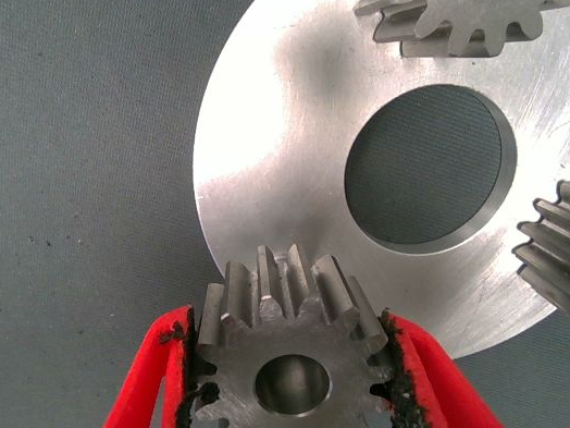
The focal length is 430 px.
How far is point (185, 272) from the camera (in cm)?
14.2
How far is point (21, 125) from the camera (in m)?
0.124
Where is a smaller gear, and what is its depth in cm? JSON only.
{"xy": [289, 378], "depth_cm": 8.9}
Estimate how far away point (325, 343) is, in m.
0.080
